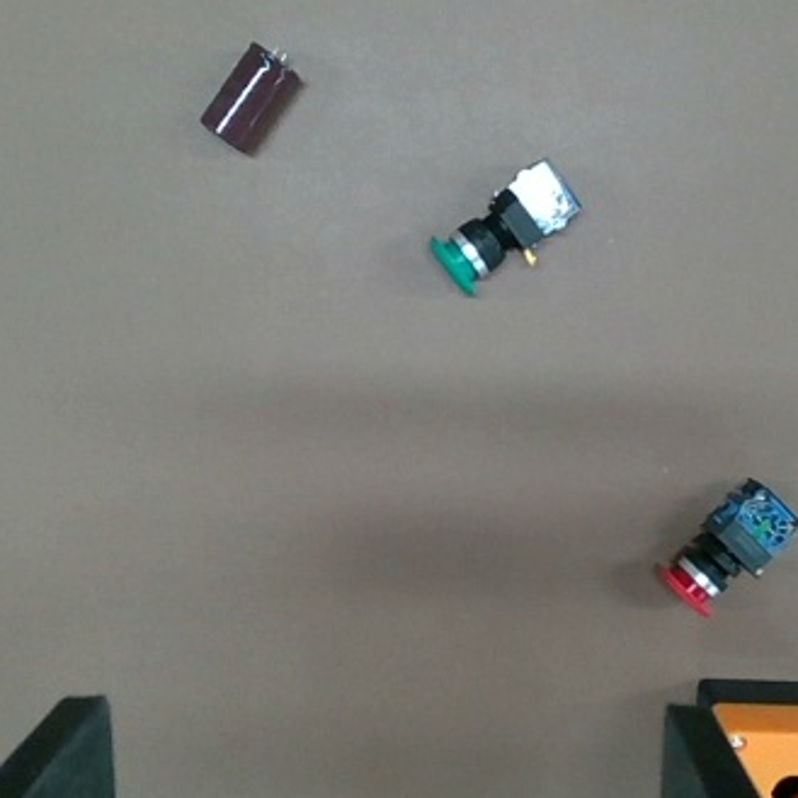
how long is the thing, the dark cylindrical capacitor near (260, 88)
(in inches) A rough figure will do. 2 in
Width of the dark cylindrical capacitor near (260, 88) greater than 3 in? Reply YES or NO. NO
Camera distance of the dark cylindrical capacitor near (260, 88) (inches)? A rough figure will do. 19 in
